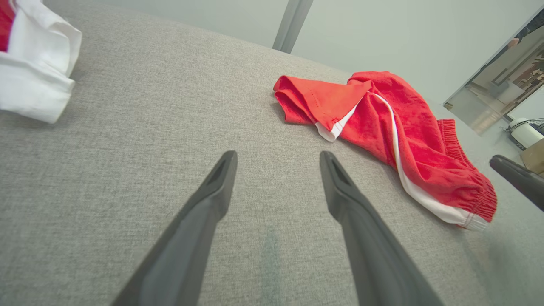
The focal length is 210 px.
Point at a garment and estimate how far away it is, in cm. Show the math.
Location: (371, 111)
Edge pixels: (312, 80), (495, 195)
Span in the image = sqrt((495 - 312)**2 + (195 - 80)**2) = 216 px
Actual span ~ 22.3 cm
Distance = focal length * actual span / span in the image = 210 * 22.3 / 216 = 21.7 cm
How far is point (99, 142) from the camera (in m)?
0.137
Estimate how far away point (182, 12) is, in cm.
55.5
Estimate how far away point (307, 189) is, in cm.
17.5
